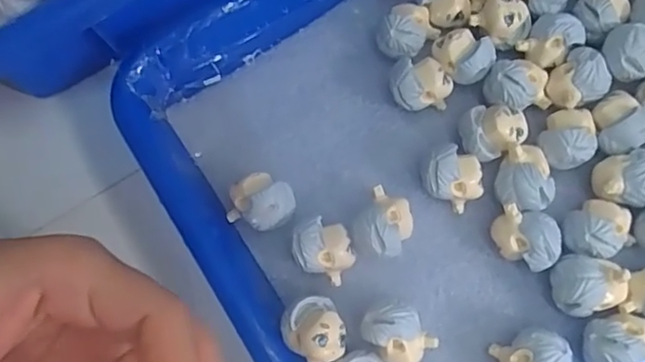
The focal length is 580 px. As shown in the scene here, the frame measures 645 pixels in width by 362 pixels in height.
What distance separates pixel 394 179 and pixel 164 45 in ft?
0.40

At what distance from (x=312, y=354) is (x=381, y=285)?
4.5cm

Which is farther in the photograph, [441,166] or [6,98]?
[6,98]

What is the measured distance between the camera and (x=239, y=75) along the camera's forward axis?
0.28 meters

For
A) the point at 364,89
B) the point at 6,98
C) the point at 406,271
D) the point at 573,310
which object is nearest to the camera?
the point at 573,310

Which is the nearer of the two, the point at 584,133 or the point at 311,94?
the point at 584,133

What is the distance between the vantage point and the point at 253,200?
9.45 inches

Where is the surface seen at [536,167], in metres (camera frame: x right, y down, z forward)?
(0.089, -0.006, 0.236)

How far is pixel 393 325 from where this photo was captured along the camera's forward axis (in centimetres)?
22.0

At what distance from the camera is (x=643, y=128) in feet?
0.78

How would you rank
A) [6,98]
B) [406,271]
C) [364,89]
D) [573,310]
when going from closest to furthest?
1. [573,310]
2. [406,271]
3. [364,89]
4. [6,98]

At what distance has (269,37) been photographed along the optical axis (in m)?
0.29

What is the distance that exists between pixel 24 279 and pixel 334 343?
0.11 meters

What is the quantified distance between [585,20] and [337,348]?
0.590 ft

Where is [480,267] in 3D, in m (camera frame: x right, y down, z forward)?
(0.069, 0.038, 0.248)

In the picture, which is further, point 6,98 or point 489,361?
point 6,98

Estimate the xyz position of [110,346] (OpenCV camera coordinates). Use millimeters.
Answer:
(-68, 53, 192)

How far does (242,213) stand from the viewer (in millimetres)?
246

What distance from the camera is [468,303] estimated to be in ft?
0.80

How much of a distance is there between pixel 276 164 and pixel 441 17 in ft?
0.34

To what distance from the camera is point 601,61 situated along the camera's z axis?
24.4 centimetres

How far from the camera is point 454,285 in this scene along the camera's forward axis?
0.25m
